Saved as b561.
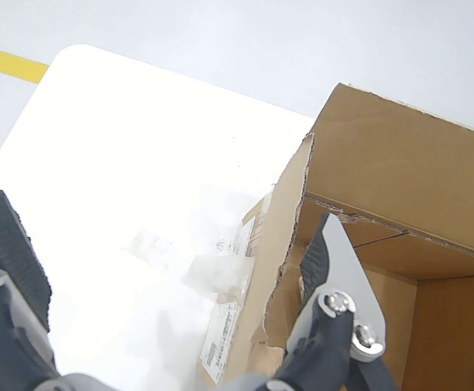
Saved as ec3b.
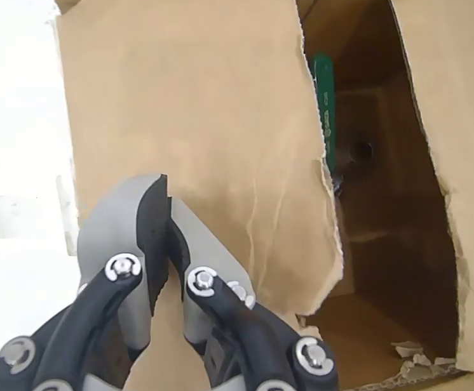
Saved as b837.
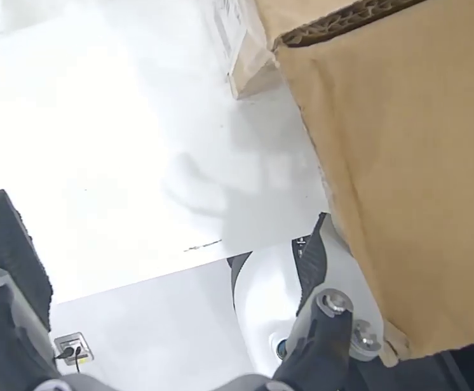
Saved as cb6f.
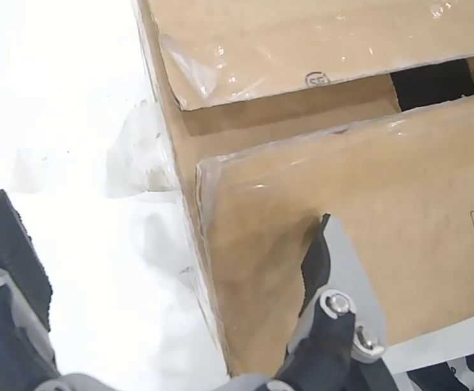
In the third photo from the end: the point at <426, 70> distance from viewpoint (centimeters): 18.6
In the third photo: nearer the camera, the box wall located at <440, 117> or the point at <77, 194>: box wall located at <440, 117>
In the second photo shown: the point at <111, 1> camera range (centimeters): 15.1
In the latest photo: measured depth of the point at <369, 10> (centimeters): 17.0
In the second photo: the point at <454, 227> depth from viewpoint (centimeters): 17.9
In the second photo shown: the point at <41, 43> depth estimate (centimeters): 30.0
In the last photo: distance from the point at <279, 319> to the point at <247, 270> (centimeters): 2.8
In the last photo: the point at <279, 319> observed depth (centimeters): 13.6
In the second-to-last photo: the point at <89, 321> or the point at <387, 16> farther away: point at <89, 321>
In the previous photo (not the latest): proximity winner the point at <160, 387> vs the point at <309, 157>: point at <309, 157>
